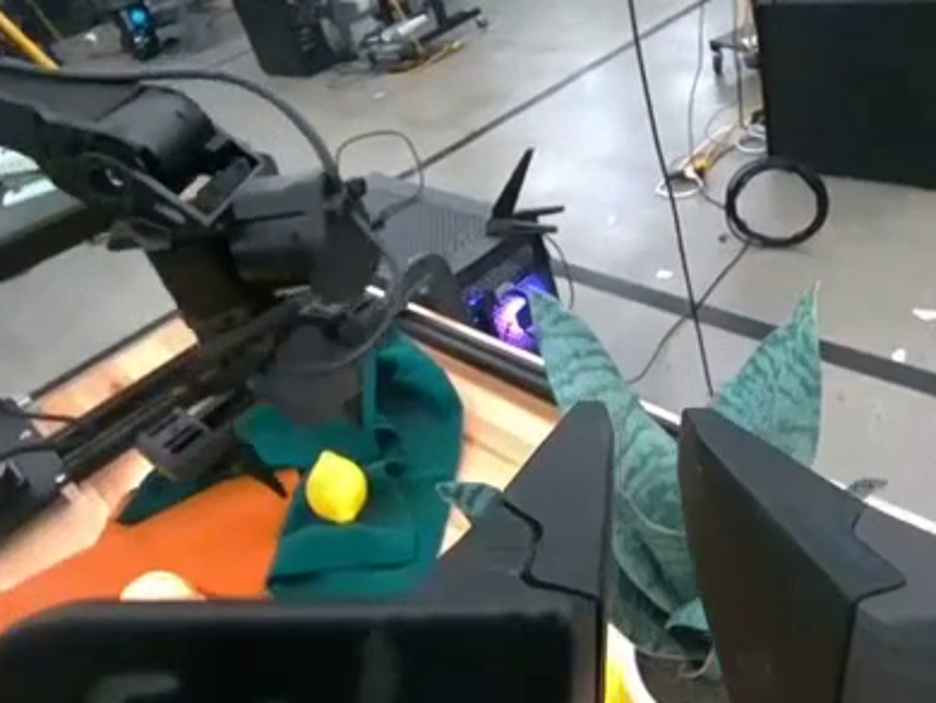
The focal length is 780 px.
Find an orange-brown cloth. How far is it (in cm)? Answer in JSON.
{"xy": [212, 538], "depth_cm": 59.0}
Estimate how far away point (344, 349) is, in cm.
48.6
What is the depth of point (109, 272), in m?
3.172
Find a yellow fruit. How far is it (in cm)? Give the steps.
Pixel: (334, 481)
Endpoints: (308, 475), (364, 503)
Size in pixels = √((364 - 308)² + (503 - 475)²) = 63 px
Physical size ≈ 4.7 cm
Distance from the camera = focal length × physical size / size in pixels = 780 × 4.7 / 63 = 58.2 cm
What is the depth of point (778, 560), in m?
0.072
